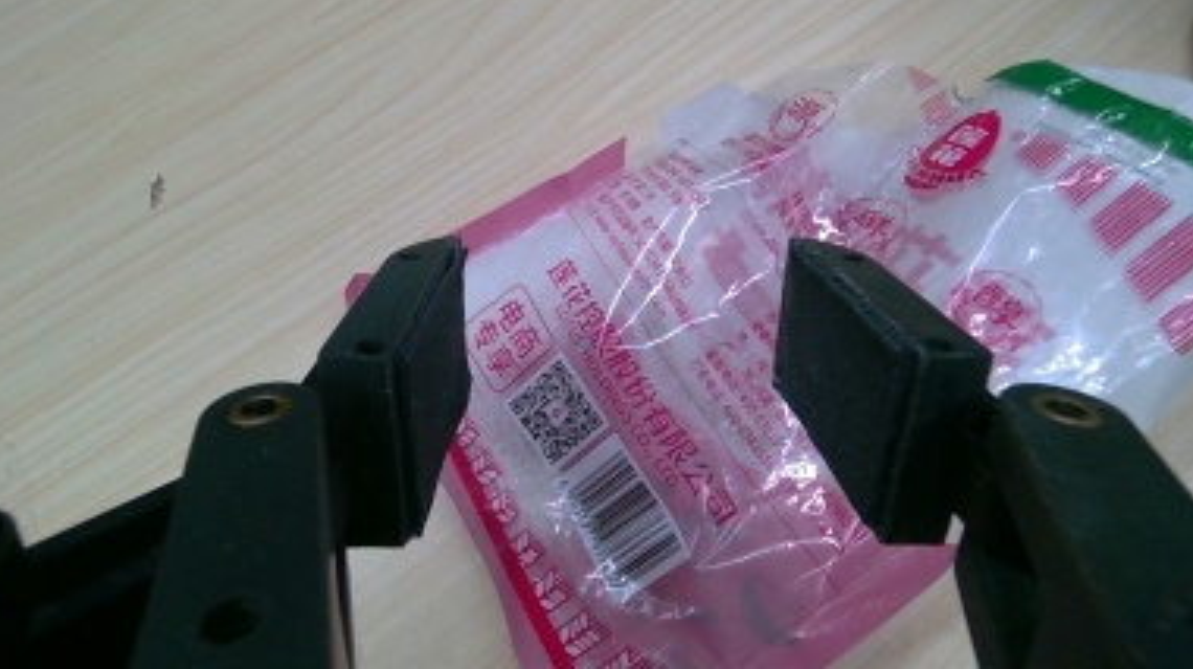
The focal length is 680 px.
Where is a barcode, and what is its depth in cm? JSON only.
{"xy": [629, 532], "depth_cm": 17.1}
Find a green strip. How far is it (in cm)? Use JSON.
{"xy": [1150, 124], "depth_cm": 17.0}
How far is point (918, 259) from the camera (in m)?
0.181
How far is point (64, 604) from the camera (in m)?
0.063
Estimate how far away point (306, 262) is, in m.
0.245
